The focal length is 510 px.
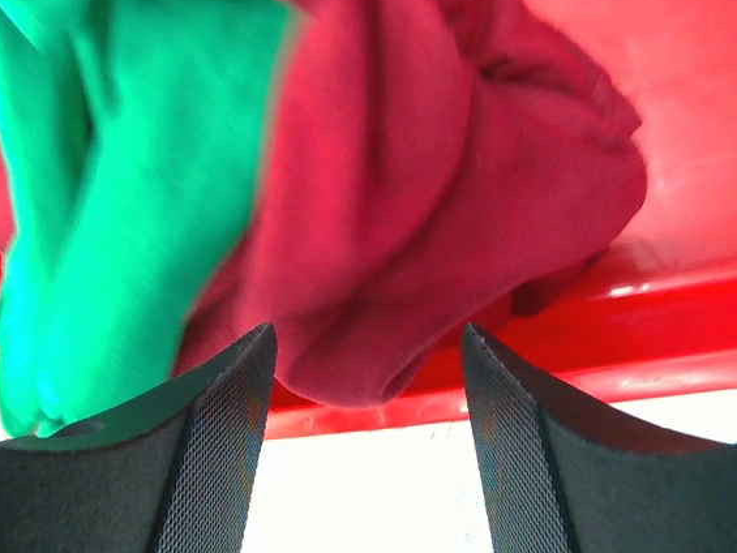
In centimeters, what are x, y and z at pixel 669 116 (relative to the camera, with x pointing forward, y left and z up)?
(21.1, -12.7, 6.7)

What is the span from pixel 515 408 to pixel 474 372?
38 millimetres

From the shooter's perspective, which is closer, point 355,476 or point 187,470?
point 187,470

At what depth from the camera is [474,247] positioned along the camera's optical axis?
7.65 inches

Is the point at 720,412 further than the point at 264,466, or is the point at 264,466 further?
the point at 264,466

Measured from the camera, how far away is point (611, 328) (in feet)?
0.673

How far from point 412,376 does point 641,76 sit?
0.159 metres

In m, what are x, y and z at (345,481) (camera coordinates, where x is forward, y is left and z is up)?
(0.295, 0.013, -0.117)

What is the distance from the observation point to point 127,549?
0.215ft

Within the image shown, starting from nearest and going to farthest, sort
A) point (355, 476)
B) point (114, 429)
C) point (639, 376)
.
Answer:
point (114, 429) → point (639, 376) → point (355, 476)

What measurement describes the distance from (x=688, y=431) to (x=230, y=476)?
0.705ft

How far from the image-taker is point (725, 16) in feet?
0.656

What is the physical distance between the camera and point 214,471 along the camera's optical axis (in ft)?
0.303

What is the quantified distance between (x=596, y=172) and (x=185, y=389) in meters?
0.167

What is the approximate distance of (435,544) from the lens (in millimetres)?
280

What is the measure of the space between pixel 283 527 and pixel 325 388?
0.166 m

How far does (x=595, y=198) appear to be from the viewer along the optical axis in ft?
0.640

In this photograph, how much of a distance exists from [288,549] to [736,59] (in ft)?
1.118

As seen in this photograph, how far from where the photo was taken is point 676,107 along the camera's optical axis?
0.210m

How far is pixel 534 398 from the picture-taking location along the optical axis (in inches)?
3.55

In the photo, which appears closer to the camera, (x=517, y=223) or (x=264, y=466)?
(x=517, y=223)

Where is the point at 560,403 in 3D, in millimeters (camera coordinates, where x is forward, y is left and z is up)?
(88, -33, -22)

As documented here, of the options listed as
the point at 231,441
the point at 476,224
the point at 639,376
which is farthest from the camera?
the point at 476,224
